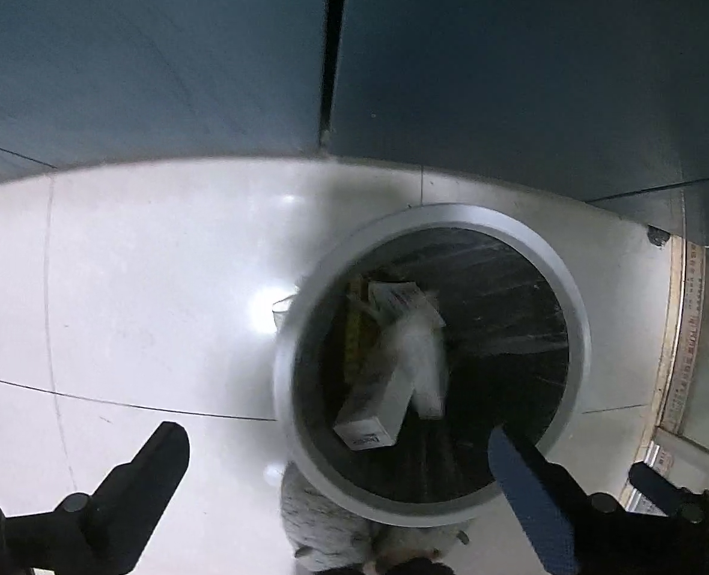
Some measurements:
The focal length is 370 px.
Give me the range from the camera to the spot at (80,192). Roughly is fine. Reply in plain English. The spot at (80,192) sits about 452 mm away.
Give me the range from the camera to the spot at (61,388). Roughly is fine. Reply in plain English. The spot at (61,388) sits about 471 mm away.
Give me the range from the camera to the spot at (560,243). Roughly is fine. Reply in plain English. The spot at (560,243) sits about 478 mm away.
Give me the range from the camera to the spot at (182,516). Roughly is fine. Reply in plain English. The spot at (182,516) sits about 452 mm away.
Give me the range from the camera to the spot at (250,440). Roughly is fine. Reply in plain English. The spot at (250,440) sits about 464 mm away.
Give me the range from the camera to the spot at (627,307). Roughly is fine. Reply in plain English. The spot at (627,307) sits about 501 mm away.
please estimate depth for the spot at (239,191)
Roughly is fine. Reply in plain English. Looks like 477 mm.
